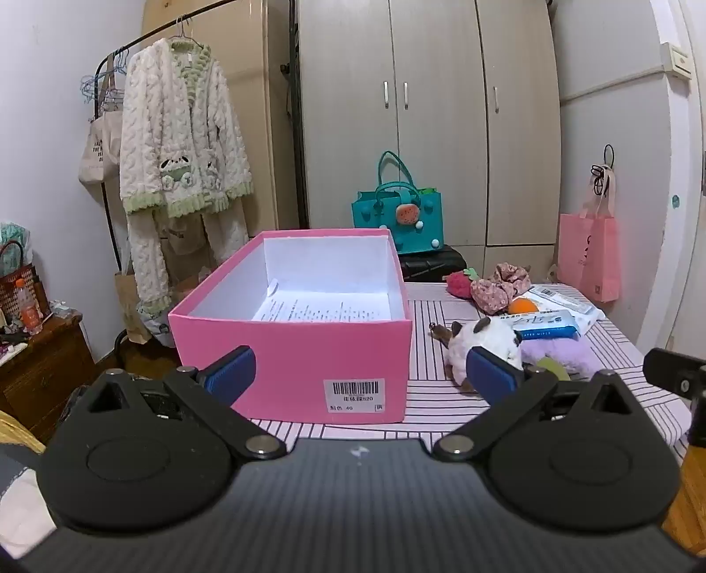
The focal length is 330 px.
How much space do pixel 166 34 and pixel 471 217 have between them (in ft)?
4.774

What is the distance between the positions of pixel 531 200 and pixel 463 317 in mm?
997

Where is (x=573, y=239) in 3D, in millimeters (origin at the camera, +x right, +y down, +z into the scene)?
(766, -114, 987)

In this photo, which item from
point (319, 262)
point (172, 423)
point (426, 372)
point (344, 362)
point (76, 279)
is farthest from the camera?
point (76, 279)

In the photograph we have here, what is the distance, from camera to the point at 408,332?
0.242m

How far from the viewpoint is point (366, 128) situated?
45.02 inches

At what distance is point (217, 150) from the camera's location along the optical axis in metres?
1.138

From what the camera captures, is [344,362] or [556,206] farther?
[556,206]

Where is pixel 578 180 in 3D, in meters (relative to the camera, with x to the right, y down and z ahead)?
(0.871, -0.359, 1.051)

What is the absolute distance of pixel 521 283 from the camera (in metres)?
0.477

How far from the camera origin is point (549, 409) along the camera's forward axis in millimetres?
78

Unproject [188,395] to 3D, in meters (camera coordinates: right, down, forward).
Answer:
(-0.046, 0.034, 0.077)

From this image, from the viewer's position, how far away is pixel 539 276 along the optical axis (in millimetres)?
1317

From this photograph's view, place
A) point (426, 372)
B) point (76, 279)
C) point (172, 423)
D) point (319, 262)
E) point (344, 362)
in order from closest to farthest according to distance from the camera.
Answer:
1. point (172, 423)
2. point (344, 362)
3. point (426, 372)
4. point (319, 262)
5. point (76, 279)

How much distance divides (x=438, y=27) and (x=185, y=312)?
1297mm

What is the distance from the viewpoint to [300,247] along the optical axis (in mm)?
518

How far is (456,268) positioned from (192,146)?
1.000 meters

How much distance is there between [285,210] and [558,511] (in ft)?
4.847

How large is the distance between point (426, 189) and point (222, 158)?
0.799 metres

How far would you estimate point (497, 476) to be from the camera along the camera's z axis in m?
0.048

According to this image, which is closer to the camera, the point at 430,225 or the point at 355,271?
the point at 355,271

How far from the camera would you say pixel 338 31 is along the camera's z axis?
1010 mm

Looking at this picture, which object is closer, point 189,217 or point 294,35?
point 294,35
